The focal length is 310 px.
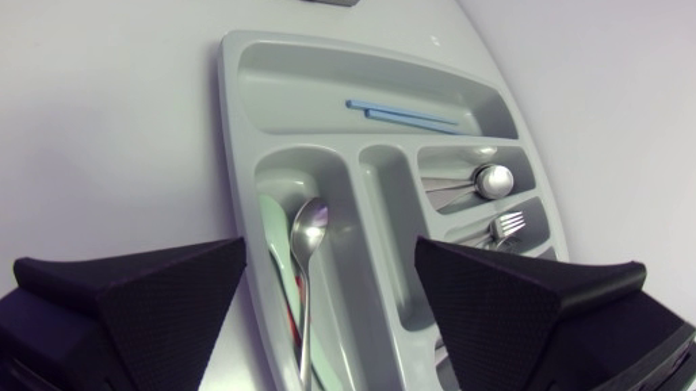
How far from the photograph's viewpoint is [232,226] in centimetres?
17.3

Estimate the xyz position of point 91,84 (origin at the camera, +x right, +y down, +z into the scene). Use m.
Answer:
(-0.163, -0.066, 0.135)

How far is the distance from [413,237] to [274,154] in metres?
0.110

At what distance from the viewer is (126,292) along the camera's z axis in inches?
1.69

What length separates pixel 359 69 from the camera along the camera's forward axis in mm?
245

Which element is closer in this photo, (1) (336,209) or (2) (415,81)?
(1) (336,209)

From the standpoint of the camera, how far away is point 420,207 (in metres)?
0.207

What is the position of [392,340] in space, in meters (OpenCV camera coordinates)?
(0.026, 0.085, 0.166)

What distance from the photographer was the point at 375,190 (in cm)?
22.8

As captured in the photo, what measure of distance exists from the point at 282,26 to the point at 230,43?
3.79 inches

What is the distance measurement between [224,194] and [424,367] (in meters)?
0.165

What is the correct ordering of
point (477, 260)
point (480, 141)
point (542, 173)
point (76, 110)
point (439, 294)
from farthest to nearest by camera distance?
point (542, 173) → point (480, 141) → point (76, 110) → point (439, 294) → point (477, 260)

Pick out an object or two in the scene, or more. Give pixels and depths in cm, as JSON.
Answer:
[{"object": "drawer organizer", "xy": [238, 114], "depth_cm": 16.0}, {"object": "fork", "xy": [508, 225], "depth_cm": 33.0}, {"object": "spoon", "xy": [308, 230], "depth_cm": 18.6}, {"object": "thin blue stick", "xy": [402, 112], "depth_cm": 29.6}]

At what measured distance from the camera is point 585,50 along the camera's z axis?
0.442 m

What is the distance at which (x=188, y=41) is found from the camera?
186 mm

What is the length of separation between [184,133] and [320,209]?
98 mm

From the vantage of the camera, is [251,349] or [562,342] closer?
[562,342]

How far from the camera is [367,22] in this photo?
332mm
